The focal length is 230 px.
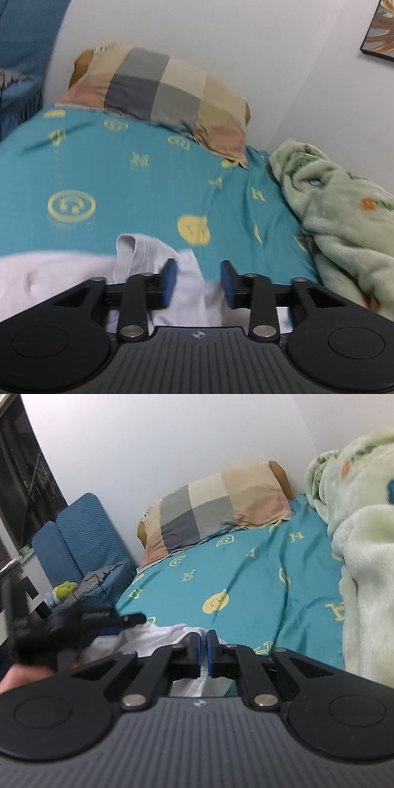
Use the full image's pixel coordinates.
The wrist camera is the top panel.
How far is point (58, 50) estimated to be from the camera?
756mm

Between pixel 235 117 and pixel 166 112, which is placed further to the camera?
pixel 235 117

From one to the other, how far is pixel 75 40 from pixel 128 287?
45.46 inches

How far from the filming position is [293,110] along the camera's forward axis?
1.161 meters

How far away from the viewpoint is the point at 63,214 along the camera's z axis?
10.88 inches

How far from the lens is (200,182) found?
51.2cm

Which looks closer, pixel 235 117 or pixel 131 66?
pixel 131 66

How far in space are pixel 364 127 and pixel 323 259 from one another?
67.8 cm

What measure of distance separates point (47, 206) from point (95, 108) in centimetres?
48.1

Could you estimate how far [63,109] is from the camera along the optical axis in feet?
1.824

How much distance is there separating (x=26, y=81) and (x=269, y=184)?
1065 mm

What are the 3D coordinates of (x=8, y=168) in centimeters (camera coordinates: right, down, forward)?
(-32.6, -5.7, 28.7)

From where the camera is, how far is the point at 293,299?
8.2 cm

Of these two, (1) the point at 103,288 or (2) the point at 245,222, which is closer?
(1) the point at 103,288

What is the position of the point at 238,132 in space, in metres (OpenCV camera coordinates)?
(0.160, -0.252, 0.850)

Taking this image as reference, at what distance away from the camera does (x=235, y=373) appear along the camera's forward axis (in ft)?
0.135

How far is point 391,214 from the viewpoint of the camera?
31.0 centimetres

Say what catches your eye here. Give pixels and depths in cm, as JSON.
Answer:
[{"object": "bed", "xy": [136, 188], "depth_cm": 39.6}, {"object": "pillow", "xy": [161, 88], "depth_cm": 74.0}]
